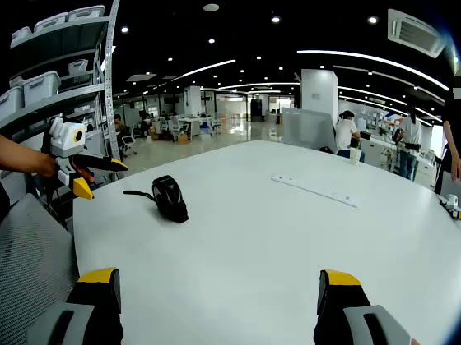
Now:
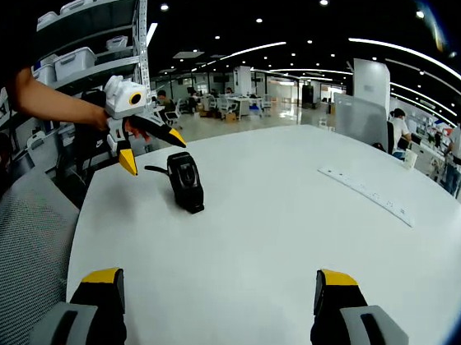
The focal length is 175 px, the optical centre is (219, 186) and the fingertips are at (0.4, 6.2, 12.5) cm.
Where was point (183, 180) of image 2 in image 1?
[171, 197]
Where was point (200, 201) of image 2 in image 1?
[185, 213]
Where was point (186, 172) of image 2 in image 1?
[173, 191]
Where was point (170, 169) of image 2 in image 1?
[158, 190]
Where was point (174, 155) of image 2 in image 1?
[160, 178]
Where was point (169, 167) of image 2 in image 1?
[155, 188]
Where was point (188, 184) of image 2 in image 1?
[174, 200]
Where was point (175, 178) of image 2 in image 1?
[164, 197]
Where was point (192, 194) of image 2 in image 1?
[178, 208]
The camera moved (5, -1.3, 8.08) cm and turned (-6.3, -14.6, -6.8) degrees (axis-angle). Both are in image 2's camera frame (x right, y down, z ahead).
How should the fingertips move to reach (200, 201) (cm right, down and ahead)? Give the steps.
Match in image 1: (185, 213)
Lens distortion: small
With the camera's turn undone = (185, 213) rotated by (6.3, 14.6, 6.8) degrees = (228, 192)
Disparity in x = 228 − 200 = 28 px
Pixels from centre = 228 − 219 = 9 px
Depth = (focal length × move right − pixels from centre × move ahead) ÷ disparity = (175 × 5 − 9 × 8.08) ÷ 28 = (875 − 72.72) ÷ 28 = 802.28 ÷ 28 = 28.7 cm
Right of the camera ≈ -3.3 cm
Down from the camera ≈ 2.6 cm
From the fingertips = (right, down, depth) − fingertips = (-3.3, 2.6, 28.7) − (0.4, 6.2, 12.5) = (-3.7, -3.6, 16.2) cm
Between the fingers? no
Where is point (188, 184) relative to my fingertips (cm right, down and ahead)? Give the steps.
Match in image 1: (174, 200)
Lens distortion: small
With the camera's turn undone = (174, 200) rotated by (6.3, 14.6, 6.8) degrees = (219, 178)
Disparity in x = 219 − 188 = 31 px
Pixels from centre = 219 − 219 = 0 px
Depth = (focal length × move right − pixels from centre × move ahead) ÷ disparity = (175 × 5 − 0 × 8.08) ÷ 31 = (875 − 0) ÷ 31 = 875 ÷ 31 = 28.2 cm
Right of the camera = (x − centre x) × depth ÷ focal length = (188 − 219) × 28.2 ÷ 175 = -5.0 cm
Down from the camera = (y − centre y) × depth ÷ focal length = (184 − 186) × 28.2 ÷ 175 = -0.3 cm
From the fingertips = (right, down, depth) − fingertips = (-5.0, -0.3, 28.2) − (0.4, 6.2, 12.5) = (-5.4, -6.5, 15.7) cm
Between the fingers? no
